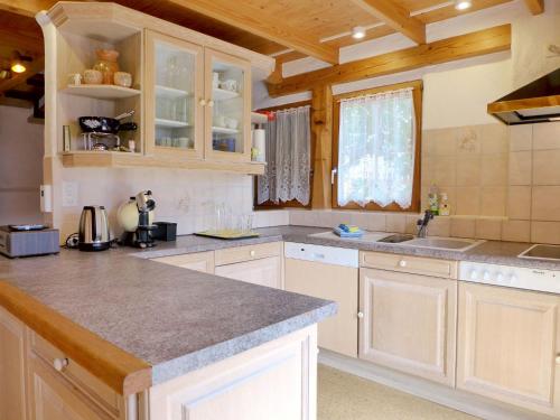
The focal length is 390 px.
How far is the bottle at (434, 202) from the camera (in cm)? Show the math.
Opposite edges: (432, 185), (435, 215)
Physical size ≈ 20.9 cm
Size in the image = √((435 - 432)² + (215 - 185)²) = 30 px
Depth = focal length × physical size / size in the image = 390 × 20.9 / 30 = 271.7 cm
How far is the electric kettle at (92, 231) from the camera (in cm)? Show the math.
Opposite edges: (94, 205), (94, 250)
Physical size ≈ 23.3 cm
Size in the image = 250 - 205 = 45 px
Depth = focal length × physical size / size in the image = 390 × 23.3 / 45 = 201.9 cm
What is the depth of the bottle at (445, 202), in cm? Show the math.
Opposite edges: (445, 192), (444, 215)
Physical size ≈ 16.0 cm
Size in the image = √((445 - 444)² + (215 - 192)²) = 23 px
Depth = focal length × physical size / size in the image = 390 × 16.0 / 23 = 271.3 cm
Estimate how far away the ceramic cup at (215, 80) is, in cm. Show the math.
Opposite edges: (215, 72), (215, 88)
Physical size ≈ 10.8 cm
Size in the image = 88 - 72 = 16 px
Depth = focal length × physical size / size in the image = 390 × 10.8 / 16 = 263.2 cm
